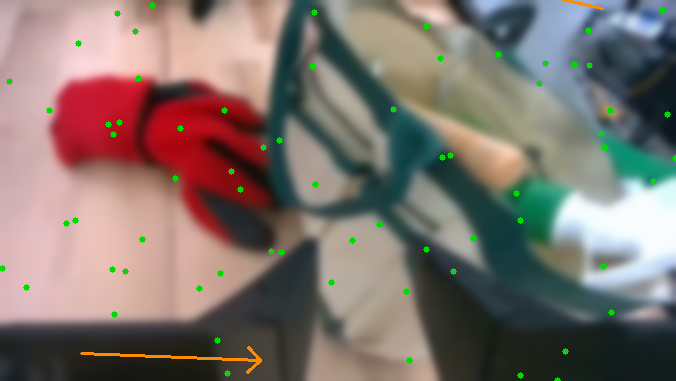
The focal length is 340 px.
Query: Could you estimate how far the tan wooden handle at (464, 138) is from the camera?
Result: 13.7 cm
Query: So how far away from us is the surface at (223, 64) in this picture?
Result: 35.7 cm
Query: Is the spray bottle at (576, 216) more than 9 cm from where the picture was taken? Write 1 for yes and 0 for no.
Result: 1
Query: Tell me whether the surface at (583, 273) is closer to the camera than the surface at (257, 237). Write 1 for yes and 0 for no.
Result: 1
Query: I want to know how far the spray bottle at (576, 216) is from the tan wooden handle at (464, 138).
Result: 5.9 cm
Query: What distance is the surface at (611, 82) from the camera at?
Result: 198.0 cm
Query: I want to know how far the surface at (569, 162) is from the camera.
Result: 17.4 cm
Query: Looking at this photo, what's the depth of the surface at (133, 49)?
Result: 34.5 cm
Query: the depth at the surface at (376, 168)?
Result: 16.7 cm
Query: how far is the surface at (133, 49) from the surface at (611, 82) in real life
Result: 249.3 cm
